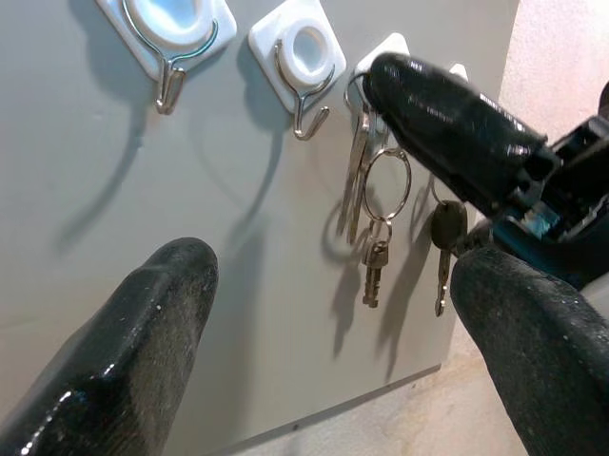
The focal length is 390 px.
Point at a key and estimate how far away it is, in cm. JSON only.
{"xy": [375, 258], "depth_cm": 22.2}
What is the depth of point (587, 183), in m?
0.125
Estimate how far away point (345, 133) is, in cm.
20.0
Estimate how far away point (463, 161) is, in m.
0.138
